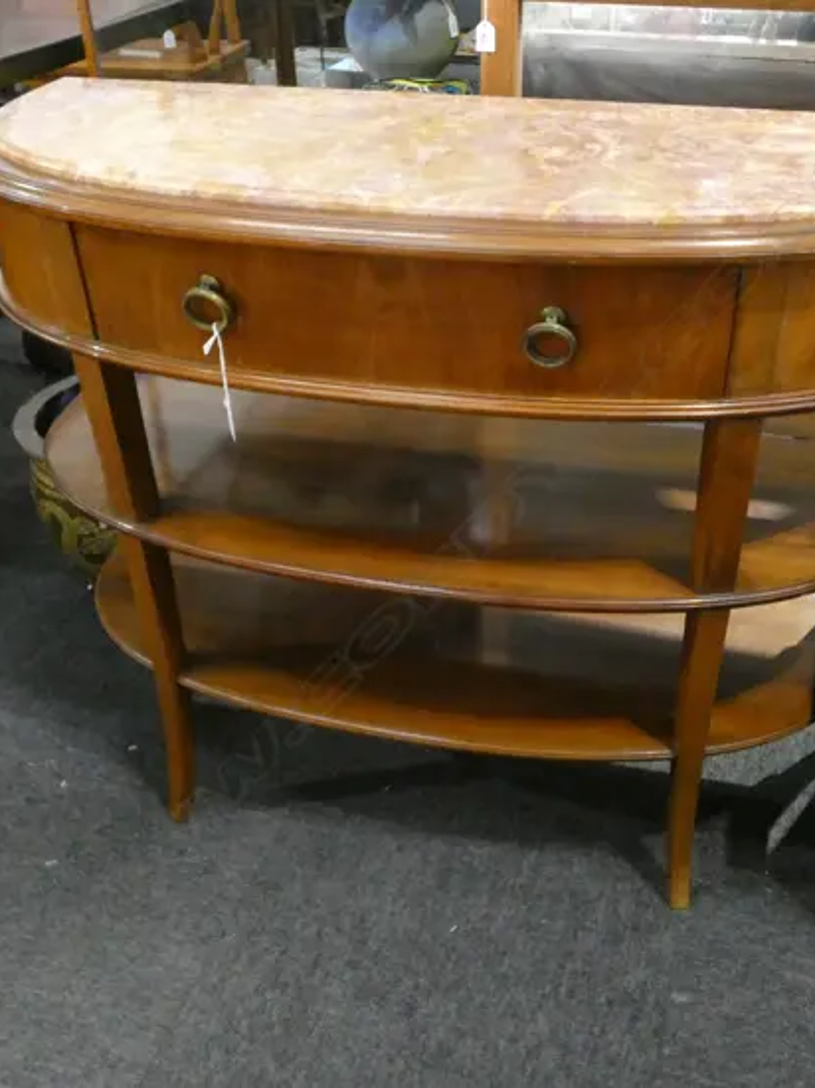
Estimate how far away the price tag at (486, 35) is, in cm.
153.1
